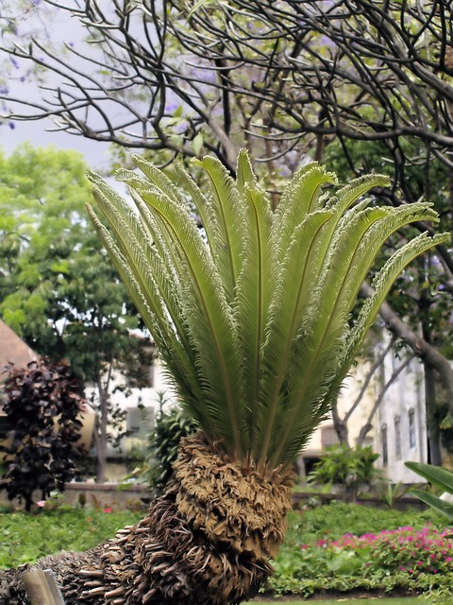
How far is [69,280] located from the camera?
26.4 metres

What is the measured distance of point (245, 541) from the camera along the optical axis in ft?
17.4

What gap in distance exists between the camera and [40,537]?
34.8ft

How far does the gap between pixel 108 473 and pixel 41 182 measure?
1328cm

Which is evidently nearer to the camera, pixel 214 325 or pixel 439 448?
pixel 214 325

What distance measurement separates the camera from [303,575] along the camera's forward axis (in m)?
9.80

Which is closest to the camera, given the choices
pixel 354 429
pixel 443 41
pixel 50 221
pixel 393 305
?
pixel 443 41

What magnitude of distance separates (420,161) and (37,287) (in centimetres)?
1535

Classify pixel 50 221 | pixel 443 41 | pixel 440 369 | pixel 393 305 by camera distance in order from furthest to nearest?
pixel 50 221 → pixel 393 305 → pixel 440 369 → pixel 443 41

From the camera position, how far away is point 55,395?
44.7 ft

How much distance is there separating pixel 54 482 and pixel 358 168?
24.8 feet

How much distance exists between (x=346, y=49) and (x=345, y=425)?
13531 mm

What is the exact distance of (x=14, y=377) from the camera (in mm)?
13727

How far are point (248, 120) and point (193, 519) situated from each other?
8.38 metres

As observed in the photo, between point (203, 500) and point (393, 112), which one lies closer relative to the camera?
point (203, 500)

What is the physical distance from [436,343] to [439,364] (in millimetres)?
7388

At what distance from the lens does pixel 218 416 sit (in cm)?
572

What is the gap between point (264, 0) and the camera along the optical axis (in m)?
11.3

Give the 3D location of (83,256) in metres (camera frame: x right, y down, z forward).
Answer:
(-4.57, -1.46, 26.12)

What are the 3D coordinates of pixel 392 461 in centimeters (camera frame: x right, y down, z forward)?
(717, 689, 3541)

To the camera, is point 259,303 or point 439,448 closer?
point 259,303

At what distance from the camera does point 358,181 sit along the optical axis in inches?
238

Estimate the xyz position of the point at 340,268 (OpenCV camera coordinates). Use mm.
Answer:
(779, -229, 5598)
